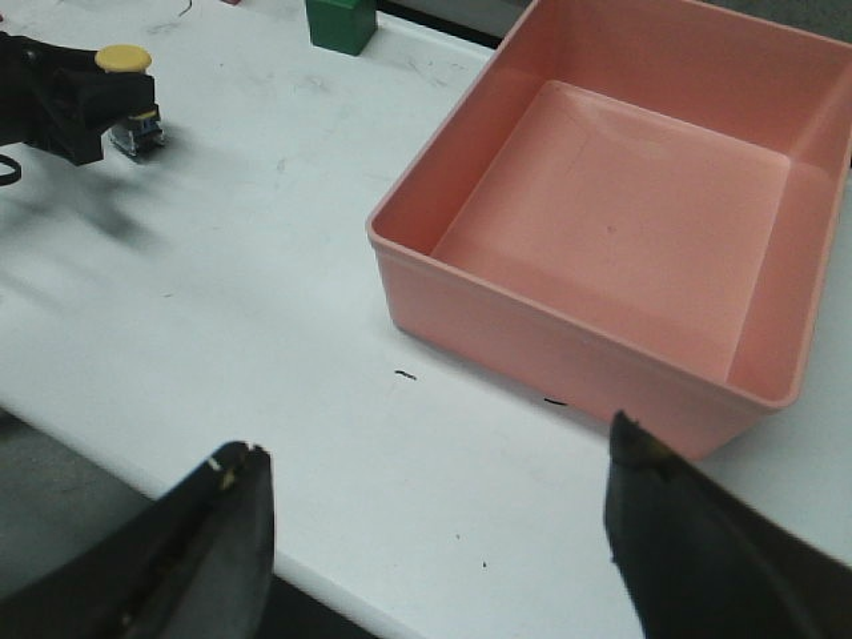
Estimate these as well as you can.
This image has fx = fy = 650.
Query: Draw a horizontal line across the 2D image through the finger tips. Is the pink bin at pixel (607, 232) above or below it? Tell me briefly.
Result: The pink bin at pixel (607, 232) appears above the finger tips in the 2D image.
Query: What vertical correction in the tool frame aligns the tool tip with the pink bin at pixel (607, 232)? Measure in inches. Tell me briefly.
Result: It's 2.1 inches down in the gripper's frame.
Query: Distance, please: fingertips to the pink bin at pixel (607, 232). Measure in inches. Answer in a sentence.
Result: Measured from the fingertips, the pink bin is 16.3 inches away.
